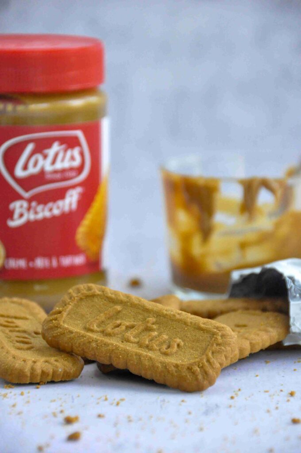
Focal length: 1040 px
Which is further off, the spot at pixel (15, 282) or the spot at pixel (54, 360)?

the spot at pixel (15, 282)

How far are the lotus biscoff biscuit at (141, 337) and the spot at pixel (54, 360) from each other (centimetres)?

around 2.8 cm

What's the distance to the lotus biscoff biscuit at (141, 337) from the camera position (centimetres)?

around 32.1 cm

Please tell me the depth of the spot at pixel (44, 260) as seen from the camera. I need it in centimetres.

around 39.0 cm

Where along the depth axis is the spot at pixel (41, 183), counting from the camera (centimetres)?

around 38.2 cm

Can you measure the spot at pixel (41, 183) to the spot at pixel (44, 260) (centimetres)?

around 3.0 cm

